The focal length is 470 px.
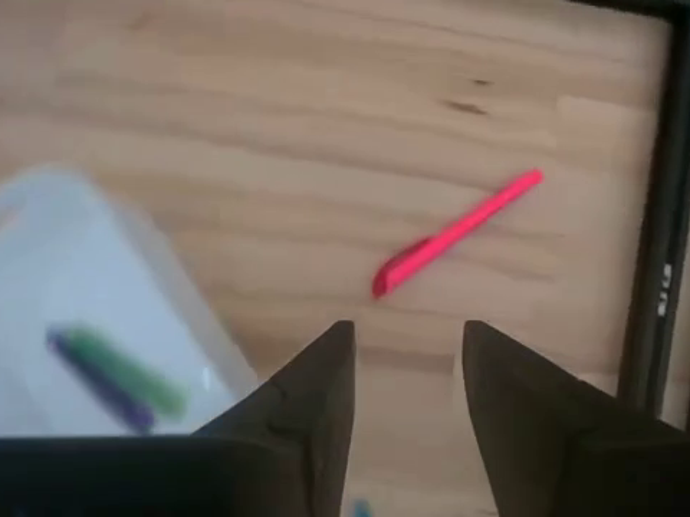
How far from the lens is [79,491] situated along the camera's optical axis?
37mm

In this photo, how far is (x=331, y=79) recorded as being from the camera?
1.014 ft

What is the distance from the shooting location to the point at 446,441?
0.311 metres

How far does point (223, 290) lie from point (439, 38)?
0.725 feet

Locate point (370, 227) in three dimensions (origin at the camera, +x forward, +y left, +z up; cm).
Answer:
(30.9, -1.7, 2.0)

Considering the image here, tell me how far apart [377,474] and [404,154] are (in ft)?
0.707

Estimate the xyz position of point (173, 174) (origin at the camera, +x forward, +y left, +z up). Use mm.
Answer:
(307, 111, 54)

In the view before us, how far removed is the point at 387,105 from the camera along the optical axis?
310mm

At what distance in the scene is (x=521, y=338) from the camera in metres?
0.312

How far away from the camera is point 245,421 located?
6.2cm

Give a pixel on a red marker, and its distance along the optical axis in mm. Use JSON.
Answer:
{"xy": [456, 234], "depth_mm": 305}

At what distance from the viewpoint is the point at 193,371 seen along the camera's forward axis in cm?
30.1

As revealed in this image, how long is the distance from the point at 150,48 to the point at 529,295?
0.980 ft

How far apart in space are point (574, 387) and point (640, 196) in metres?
0.304

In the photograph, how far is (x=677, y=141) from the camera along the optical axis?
29.8 cm

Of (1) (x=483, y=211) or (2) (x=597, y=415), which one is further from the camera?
(1) (x=483, y=211)
